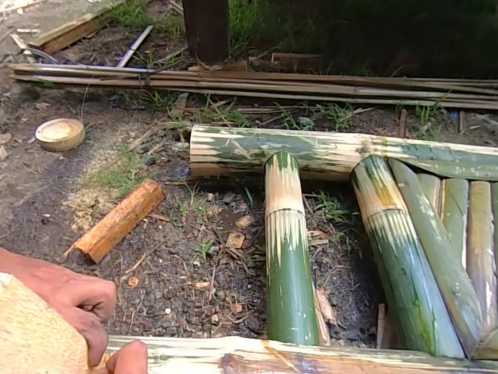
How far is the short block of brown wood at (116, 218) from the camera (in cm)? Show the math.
Opposite edges: (84, 254), (158, 182)
Actual size ≈ 19.8 cm
Apparent size = √((158 − 84)² + (254 − 182)²) = 103 px
Focal length ≈ 280 px
Depth = focal length × actual size ÷ apparent size = 280 × 19.8 ÷ 103 = 53.8 cm
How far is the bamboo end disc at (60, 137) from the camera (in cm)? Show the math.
Opposite edges: (35, 138), (84, 126)
Actual size ≈ 13.0 cm
Apparent size = √((84 − 35)² + (138 − 126)²) = 50 px
Depth = focal length × actual size ÷ apparent size = 280 × 13.0 ÷ 50 = 72.8 cm
